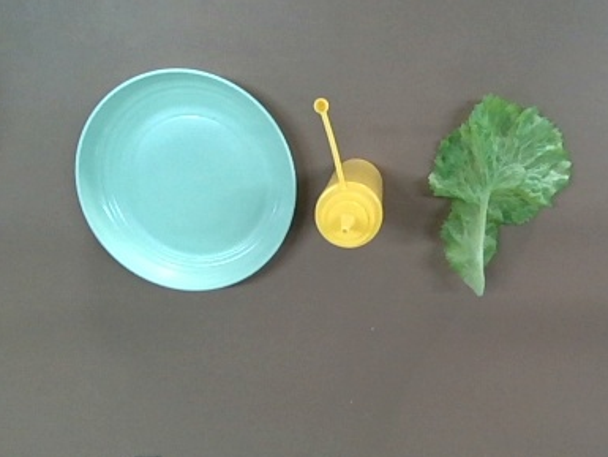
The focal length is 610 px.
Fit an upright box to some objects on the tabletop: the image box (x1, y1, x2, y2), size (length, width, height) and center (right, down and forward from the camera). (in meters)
- yellow plastic cup: [314, 98, 384, 248], [0.100, 0.047, 0.154], [0.037, -0.052, 0.488] m
- green lettuce leaf: [428, 95, 572, 296], [0.152, 0.107, 0.035], [0.164, -0.039, 0.533] m
- turquoise plate: [76, 70, 297, 291], [0.194, 0.193, 0.023], [-0.103, -0.041, 0.581] m

